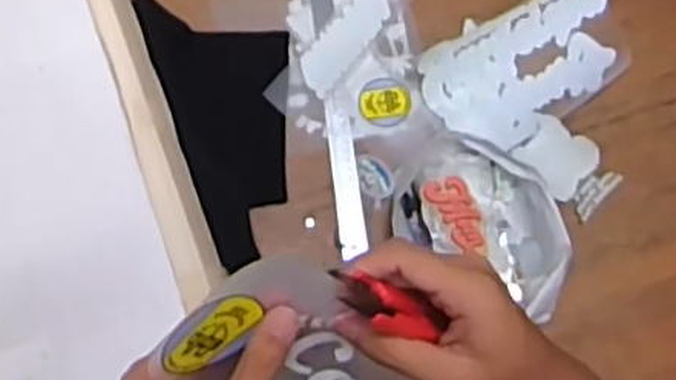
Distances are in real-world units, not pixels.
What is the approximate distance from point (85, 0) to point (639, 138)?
597 millimetres

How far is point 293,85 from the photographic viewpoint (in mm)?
940

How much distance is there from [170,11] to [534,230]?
0.444 metres

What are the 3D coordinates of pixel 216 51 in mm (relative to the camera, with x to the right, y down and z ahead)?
(-130, -149, 919)

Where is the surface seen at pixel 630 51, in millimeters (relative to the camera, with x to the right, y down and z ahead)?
(321, -154, 957)

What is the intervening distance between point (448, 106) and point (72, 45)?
40.2 centimetres

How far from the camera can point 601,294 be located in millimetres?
911

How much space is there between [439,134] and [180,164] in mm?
288

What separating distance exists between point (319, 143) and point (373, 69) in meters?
0.102

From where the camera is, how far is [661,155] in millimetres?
955

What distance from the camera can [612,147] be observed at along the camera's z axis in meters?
0.949

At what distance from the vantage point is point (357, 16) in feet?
3.156

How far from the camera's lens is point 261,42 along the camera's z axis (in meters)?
0.949

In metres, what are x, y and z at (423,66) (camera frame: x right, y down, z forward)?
(0.092, -0.135, 0.939)

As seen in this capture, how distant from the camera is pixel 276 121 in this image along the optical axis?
0.925m

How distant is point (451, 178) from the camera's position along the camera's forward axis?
0.904 m

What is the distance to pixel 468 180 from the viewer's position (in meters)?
0.905

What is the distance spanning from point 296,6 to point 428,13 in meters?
0.148
